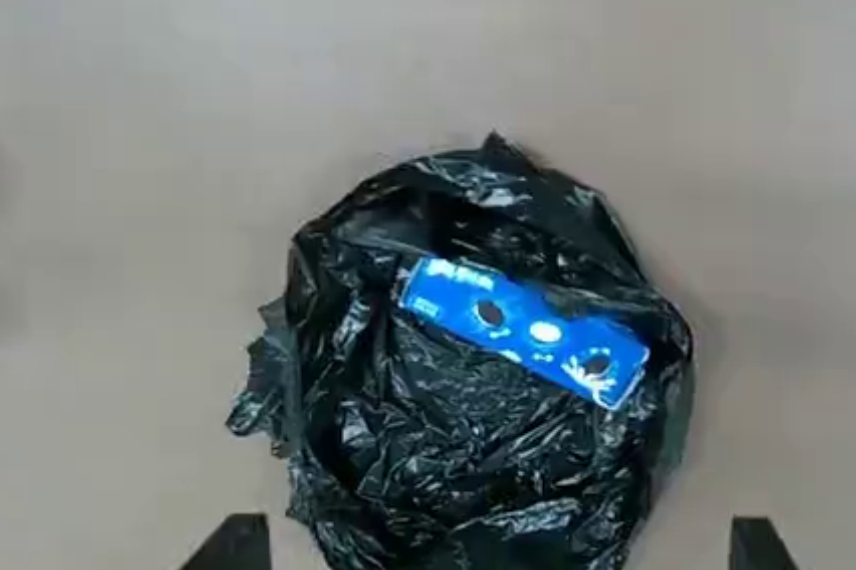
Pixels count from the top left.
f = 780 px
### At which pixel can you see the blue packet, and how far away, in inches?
(525,332), 22 inches

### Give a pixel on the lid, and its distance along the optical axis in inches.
I don't see any lid in this image.

